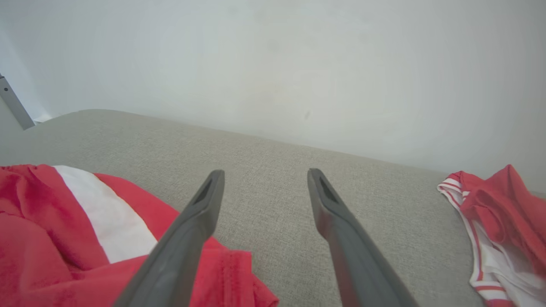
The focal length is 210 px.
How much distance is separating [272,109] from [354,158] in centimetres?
25.5

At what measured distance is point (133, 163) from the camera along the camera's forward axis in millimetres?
308

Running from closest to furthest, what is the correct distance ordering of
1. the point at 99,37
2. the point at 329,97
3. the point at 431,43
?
the point at 431,43
the point at 329,97
the point at 99,37

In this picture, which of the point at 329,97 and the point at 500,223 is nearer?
the point at 500,223

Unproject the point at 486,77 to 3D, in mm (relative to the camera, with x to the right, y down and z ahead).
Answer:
(384, -138, 375)

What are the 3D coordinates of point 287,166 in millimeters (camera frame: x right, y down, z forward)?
(22, 20, 326)

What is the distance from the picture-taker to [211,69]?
54.0 cm

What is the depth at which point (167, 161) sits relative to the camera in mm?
318

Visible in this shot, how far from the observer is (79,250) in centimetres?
17.0

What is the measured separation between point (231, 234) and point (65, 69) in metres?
0.88

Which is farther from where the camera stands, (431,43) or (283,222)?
(431,43)

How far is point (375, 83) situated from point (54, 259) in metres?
0.53

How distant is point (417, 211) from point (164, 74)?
0.64 metres

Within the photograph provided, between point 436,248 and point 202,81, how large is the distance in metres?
0.57

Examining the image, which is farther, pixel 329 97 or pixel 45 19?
pixel 45 19

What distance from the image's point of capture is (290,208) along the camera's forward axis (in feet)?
0.81

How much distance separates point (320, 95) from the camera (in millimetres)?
487

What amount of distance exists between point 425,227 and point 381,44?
0.34 m

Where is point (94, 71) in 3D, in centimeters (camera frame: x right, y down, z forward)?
(-55.1, -25.3, 65.6)

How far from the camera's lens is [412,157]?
19.02 inches

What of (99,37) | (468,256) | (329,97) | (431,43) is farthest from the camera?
(99,37)

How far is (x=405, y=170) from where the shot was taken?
1.103 ft

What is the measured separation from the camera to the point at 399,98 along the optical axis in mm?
440
